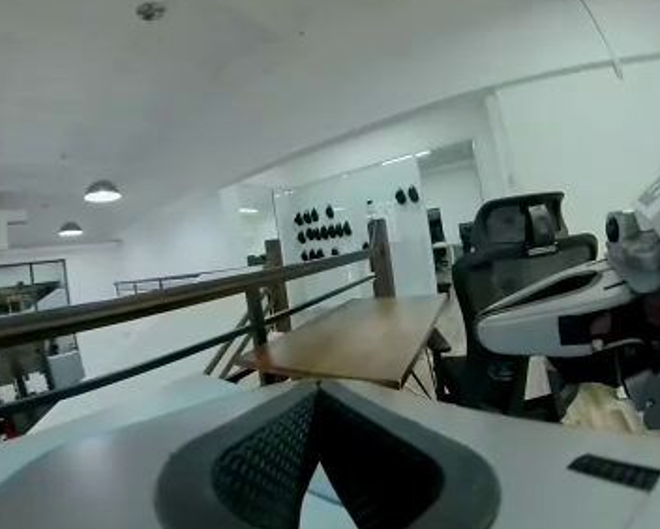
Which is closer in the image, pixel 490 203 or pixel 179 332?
pixel 490 203

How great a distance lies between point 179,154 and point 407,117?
323.7cm

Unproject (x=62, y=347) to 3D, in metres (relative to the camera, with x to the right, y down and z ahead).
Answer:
(-5.480, 1.849, 4.397)

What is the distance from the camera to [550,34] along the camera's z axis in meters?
1.45

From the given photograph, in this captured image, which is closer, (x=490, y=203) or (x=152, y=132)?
(x=490, y=203)

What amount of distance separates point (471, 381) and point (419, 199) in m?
3.47

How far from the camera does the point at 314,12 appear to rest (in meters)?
2.36

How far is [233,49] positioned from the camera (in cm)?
262.1

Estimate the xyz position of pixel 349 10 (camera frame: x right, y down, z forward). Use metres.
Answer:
(0.224, -2.548, 2.206)

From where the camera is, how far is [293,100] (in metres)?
2.67

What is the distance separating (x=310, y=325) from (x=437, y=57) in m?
2.33

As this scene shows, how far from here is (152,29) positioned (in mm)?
1924

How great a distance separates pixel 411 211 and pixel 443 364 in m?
3.27

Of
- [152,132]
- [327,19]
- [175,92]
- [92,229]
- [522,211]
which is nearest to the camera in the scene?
[522,211]

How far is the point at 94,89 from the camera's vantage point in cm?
231.4

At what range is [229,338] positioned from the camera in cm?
110.8

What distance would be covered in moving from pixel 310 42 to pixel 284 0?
51.1 cm

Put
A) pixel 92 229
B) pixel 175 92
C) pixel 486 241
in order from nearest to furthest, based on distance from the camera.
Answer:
pixel 486 241 → pixel 175 92 → pixel 92 229

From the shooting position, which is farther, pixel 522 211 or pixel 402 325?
pixel 402 325

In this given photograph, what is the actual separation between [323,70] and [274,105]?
67.6cm

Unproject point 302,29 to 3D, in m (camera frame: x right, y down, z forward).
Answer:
(-0.280, -2.579, 2.493)

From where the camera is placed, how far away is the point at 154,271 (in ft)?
15.62

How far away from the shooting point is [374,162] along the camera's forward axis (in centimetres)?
419.3
